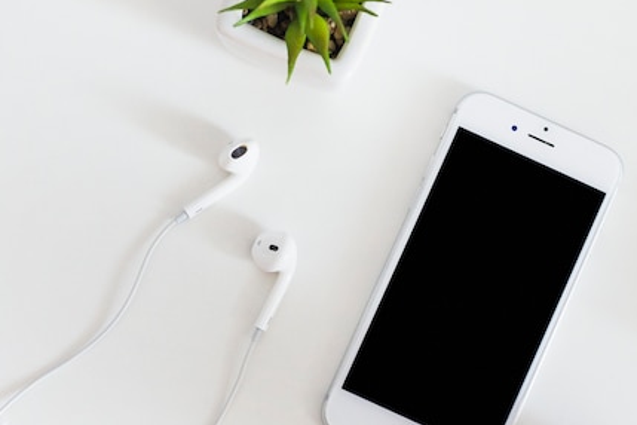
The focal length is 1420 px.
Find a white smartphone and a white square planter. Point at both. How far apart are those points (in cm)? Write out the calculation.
White smartphone: pixel (472, 293), depth ≈ 52.9 cm
White square planter: pixel (276, 46), depth ≈ 49.6 cm
Gap across the image ≈ 11.0 cm
Depth gap = 52.9 - 49.6 = 3.3 cm
Straight-line distance = √(gap across the image² + depth gap²) = √(11.0² + 3.3²) = 11.5 cm
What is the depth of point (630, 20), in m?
0.547
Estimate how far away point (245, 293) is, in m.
0.531
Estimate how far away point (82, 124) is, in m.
0.527
